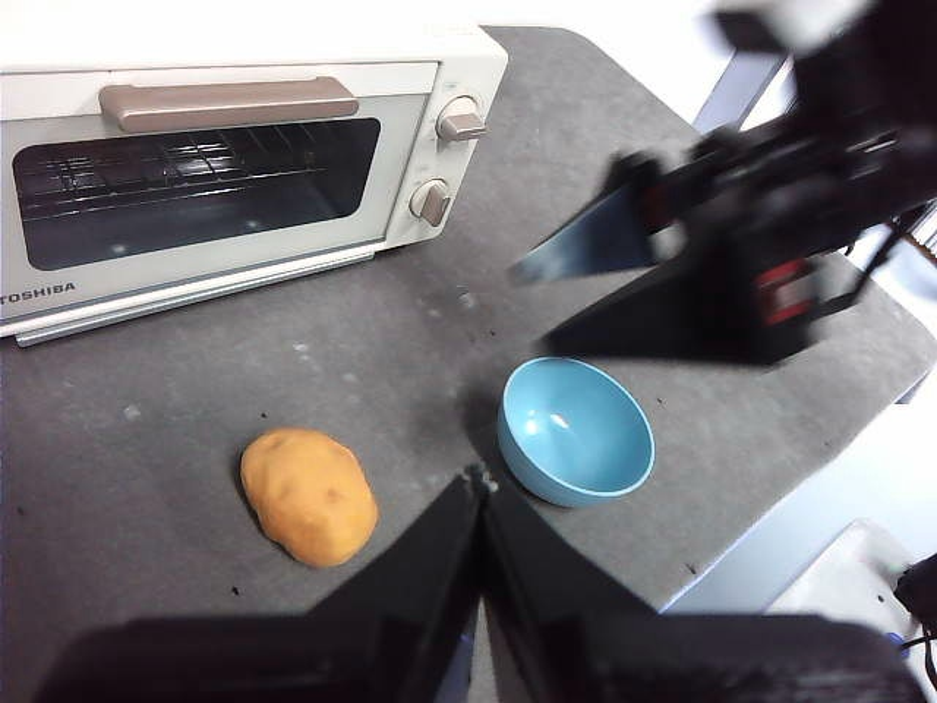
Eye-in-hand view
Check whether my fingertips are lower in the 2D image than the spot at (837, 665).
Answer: No.
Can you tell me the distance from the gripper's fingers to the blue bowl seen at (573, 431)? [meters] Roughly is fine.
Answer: About 0.42 meters straight-line.
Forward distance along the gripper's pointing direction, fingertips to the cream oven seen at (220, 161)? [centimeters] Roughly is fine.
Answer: 32 centimeters forward.
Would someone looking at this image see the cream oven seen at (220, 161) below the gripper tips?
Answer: No.
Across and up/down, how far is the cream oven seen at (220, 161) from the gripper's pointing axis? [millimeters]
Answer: The alignment correction needed for the cream oven seen at (220, 161) in the tool frame is 161 millimeters to the left and 37 millimeters up.
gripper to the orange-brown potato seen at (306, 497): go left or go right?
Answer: Left.
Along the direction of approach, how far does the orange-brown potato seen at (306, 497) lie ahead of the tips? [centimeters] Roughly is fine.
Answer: 22 centimeters.
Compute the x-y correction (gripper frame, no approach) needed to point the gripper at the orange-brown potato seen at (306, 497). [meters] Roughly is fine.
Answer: Shift 0.10 meters to the left and 0.14 meters down.
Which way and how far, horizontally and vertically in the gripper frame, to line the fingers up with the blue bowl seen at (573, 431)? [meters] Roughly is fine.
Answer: The sideways and vertical offset from the gripper's axis to the blue bowl seen at (573, 431) is 0.07 meters to the right and 0.18 meters down.
